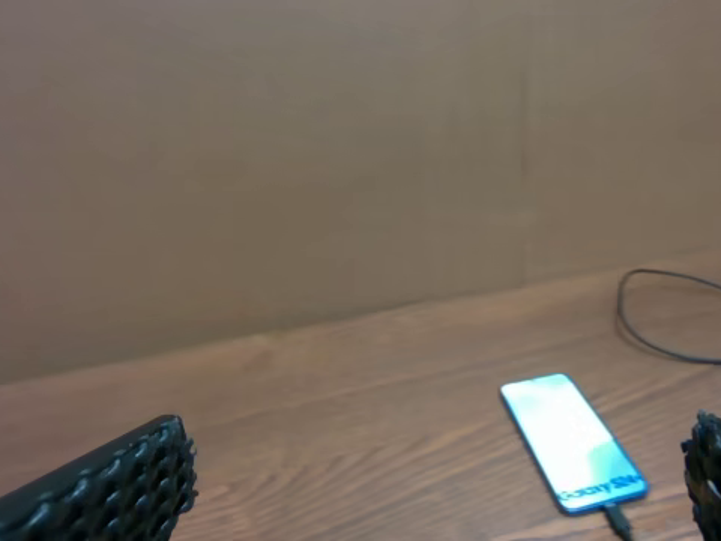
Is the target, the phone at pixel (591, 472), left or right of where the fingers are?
Right.
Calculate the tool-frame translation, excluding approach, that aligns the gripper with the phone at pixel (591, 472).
13.7 centimetres to the right, then 25.6 centimetres down.
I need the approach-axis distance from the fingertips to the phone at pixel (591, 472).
Approximately 21.9 centimetres.
